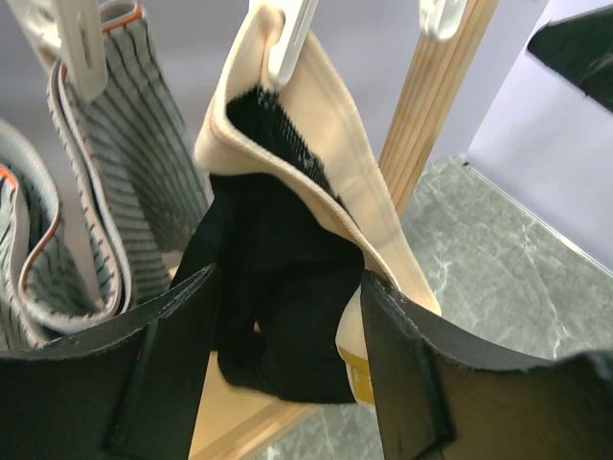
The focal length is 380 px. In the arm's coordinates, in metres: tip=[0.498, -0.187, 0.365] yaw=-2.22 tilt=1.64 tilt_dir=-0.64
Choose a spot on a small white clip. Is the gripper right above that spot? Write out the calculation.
Small white clip: pixel (297, 31)
Where the gripper would land: (285, 313)
Gap right in the picture: about -0.006 m, ignoring height (the point only appears right of the landing spot because of the viewpoint)
Gap up in the picture: about 0.039 m
Picture right, in the arm's axes = (cos(yaw), sin(yaw)) = (cos(-2.22), sin(-2.22)) = (-0.605, -0.797)
Picture up, in the arm's axes = (-sin(yaw), cos(yaw)) = (0.797, -0.605)
Move = gap right * picture right + gap up * picture up = -0.006 * (-0.605, -0.797) + 0.039 * (0.797, -0.605) = (0.035, -0.019) m
Target = tip + move = (0.498, -0.187) + (0.035, -0.019) = (0.533, -0.206) m
Length of the move = sqrt(0.035^2 + (-0.019)^2) = 0.040 m
Lined up (within 0.02 m)? 0.040 >= 0.02, so no
